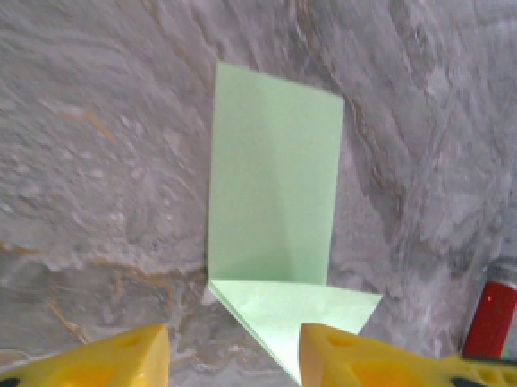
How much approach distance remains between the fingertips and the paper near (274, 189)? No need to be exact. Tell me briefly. The paper near (274, 189) is 112 mm ahead.
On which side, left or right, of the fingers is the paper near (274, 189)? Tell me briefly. Confirmed: right.
